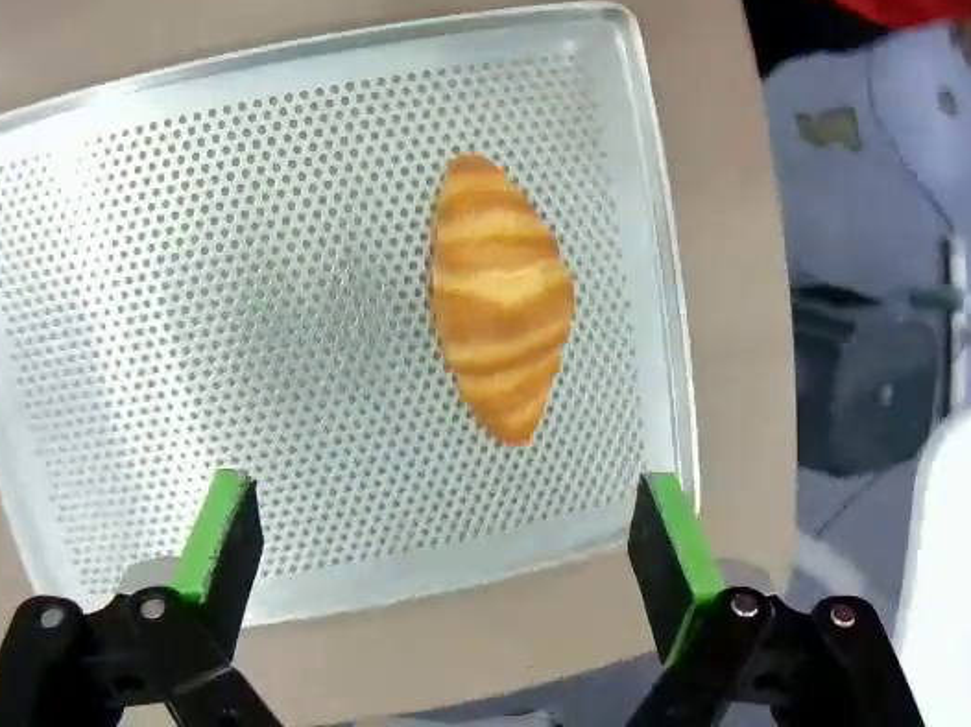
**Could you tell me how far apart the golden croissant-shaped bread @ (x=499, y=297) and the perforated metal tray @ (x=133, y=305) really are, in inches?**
7.6 in.

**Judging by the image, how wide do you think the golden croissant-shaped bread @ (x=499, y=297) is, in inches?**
2.8 in.

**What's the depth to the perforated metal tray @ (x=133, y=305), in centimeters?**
32.9 cm.

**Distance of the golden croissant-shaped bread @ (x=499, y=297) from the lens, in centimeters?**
30.5 cm.

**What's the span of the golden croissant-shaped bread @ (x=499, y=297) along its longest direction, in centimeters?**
13.9 cm.

